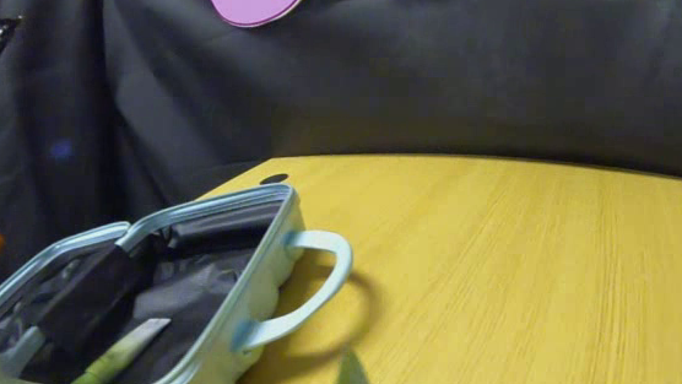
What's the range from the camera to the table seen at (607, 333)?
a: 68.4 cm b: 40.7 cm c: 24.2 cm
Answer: c
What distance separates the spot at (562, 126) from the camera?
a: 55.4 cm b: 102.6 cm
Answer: a
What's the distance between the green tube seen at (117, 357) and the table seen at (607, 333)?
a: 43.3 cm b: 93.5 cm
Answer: a
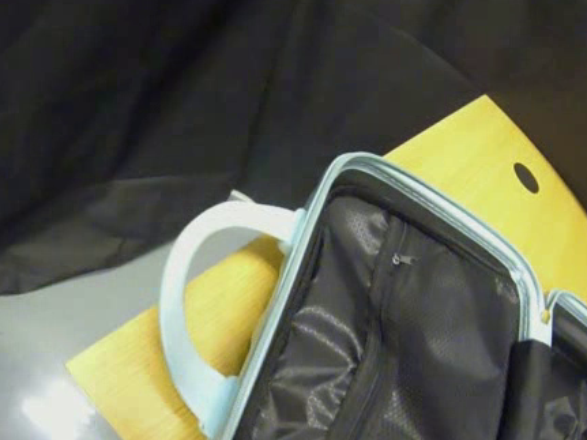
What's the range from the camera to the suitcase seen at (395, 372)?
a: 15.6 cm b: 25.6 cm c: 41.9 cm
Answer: b
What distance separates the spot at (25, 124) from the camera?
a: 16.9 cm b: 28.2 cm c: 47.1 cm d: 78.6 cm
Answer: c
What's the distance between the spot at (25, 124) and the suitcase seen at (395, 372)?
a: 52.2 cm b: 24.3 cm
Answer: a
